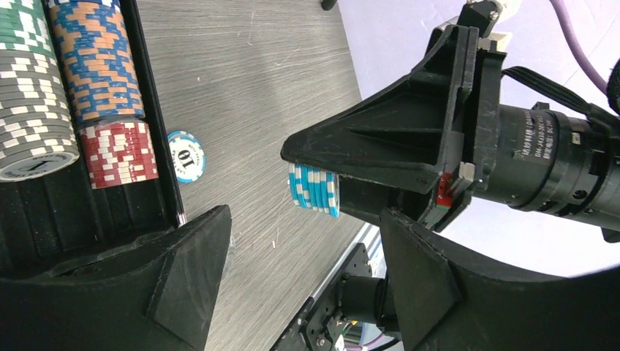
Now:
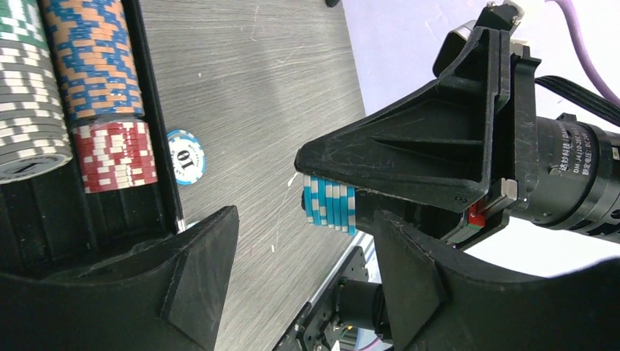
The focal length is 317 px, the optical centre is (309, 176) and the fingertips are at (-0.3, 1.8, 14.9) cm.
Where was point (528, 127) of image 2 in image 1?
[491, 116]
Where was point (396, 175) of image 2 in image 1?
[365, 161]
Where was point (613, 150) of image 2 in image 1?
[573, 135]
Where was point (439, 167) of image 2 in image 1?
[407, 153]
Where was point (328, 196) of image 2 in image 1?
[310, 181]
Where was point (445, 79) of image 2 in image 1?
[415, 74]
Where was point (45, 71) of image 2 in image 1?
[54, 77]
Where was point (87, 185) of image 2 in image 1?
[93, 181]
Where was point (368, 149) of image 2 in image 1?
[344, 139]
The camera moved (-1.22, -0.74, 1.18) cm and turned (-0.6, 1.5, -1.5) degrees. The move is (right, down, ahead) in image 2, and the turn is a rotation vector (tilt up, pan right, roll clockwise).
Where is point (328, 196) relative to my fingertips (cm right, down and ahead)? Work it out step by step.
Match in image 1: (310, 181)
Lens distortion: small
Without the rotation = (310, 181) rotated by (0.6, -1.5, 1.5) degrees = (302, 178)
Shift in x = 302 - 328 = -26 px
Pixels from centre = 302 - 309 = -7 px
Depth = (focal length * move right - pixels from centre * move ahead) / shift = (317 * (-1.22) - (-7) * 1.18) / (-26) = (-386.74 - (-8.26)) / (-26) = -378.48 / (-26) = 14.6 cm
Right of the camera = (x - centre x) * depth / focal length = (328 - 309) * 14.6 / 317 = 0.9 cm
Down from the camera = (y - centre y) * depth / focal length = (196 - 176) * 14.6 / 317 = 0.9 cm
From the fingertips = (right, down, depth) - fingertips = (0.9, 0.9, 14.6) - (-0.3, 1.8, 14.9) = (1.2, -0.9, -0.3) cm
Between the fingers? yes
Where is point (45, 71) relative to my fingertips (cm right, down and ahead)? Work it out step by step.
Match in image 1: (54, 77)
Lens distortion: small
Without the rotation = (54, 77) rotated by (0.6, -1.5, 1.5) degrees = (42, 64)
Shift in y = 64 - 71 = -7 px, too small to triangulate
Depth by eye ≈ 15.3 cm
Right of the camera ≈ -12.9 cm
Down from the camera ≈ -5.1 cm
From the fingertips = (right, down, depth) - fingertips = (-12.9, -5.1, 15.3) - (-0.3, 1.8, 14.9) = (-12.6, -6.9, 0.4) cm
Between the fingers? no
